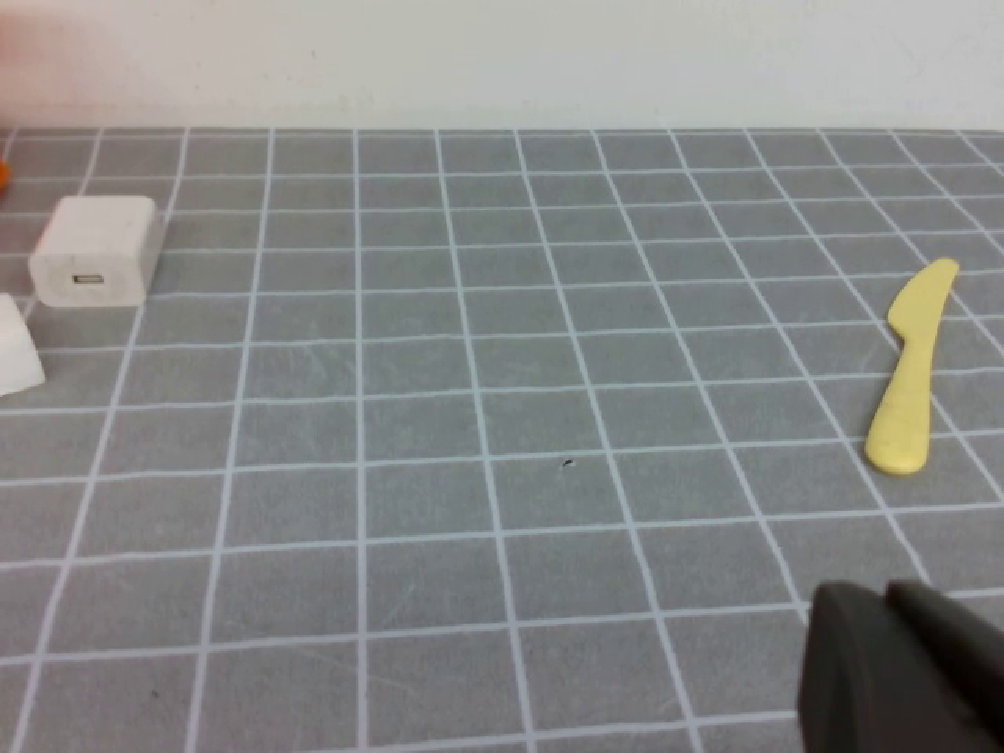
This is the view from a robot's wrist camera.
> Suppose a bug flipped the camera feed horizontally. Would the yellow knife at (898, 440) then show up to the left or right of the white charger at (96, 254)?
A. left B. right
A. left
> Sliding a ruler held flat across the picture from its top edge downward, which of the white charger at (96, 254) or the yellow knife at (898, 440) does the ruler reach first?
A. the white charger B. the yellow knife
A. the white charger
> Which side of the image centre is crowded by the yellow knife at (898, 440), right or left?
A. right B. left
A. right
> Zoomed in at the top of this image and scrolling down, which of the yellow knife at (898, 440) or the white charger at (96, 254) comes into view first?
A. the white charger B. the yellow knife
A. the white charger
